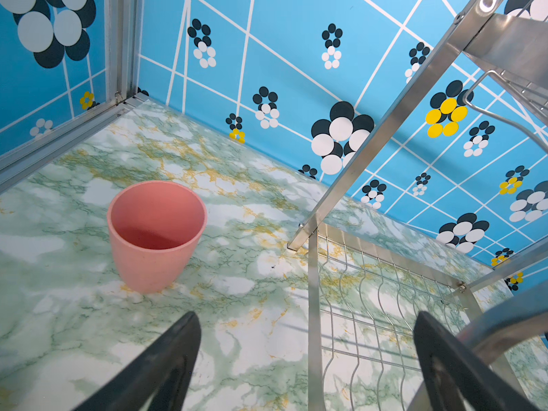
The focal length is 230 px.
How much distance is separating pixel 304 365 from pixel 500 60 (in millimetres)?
358

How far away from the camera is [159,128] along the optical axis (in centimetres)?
47.4

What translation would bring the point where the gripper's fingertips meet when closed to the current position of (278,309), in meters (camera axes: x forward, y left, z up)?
(0.239, 0.003, -0.092)

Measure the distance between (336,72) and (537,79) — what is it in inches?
15.18

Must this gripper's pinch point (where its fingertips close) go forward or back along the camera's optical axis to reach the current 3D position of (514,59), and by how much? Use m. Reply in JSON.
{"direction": "forward", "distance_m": 0.043}

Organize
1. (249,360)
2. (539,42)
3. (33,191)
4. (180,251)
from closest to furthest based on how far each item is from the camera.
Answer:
(539,42) < (180,251) < (249,360) < (33,191)

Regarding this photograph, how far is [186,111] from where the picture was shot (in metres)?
0.543

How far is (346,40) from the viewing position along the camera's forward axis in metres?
0.420

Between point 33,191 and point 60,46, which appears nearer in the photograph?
point 33,191

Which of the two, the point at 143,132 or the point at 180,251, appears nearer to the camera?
the point at 180,251

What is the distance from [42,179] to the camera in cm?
32.7

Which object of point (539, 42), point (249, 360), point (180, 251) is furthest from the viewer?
point (249, 360)

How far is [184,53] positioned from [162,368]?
1.741 ft

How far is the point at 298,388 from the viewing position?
0.285 meters

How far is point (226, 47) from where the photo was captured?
1.487ft

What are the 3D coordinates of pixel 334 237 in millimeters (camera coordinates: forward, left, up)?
(419, -114, -55)

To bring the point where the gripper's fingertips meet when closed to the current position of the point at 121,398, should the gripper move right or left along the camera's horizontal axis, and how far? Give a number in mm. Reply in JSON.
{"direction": "left", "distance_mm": 50}

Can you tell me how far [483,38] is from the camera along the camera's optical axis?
0.171 metres

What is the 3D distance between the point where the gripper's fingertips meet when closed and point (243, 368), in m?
0.225

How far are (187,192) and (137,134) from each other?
255 millimetres

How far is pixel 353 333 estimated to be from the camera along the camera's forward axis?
0.357m

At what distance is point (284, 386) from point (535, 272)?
3.141 feet

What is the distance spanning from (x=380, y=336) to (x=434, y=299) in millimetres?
217

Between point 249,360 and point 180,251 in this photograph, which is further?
point 249,360

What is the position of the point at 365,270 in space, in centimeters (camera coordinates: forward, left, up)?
(45.4, -18.8, -12.2)

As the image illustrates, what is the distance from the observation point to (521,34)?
0.139 meters

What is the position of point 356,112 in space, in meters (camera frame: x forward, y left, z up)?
(0.504, -0.193, 0.202)
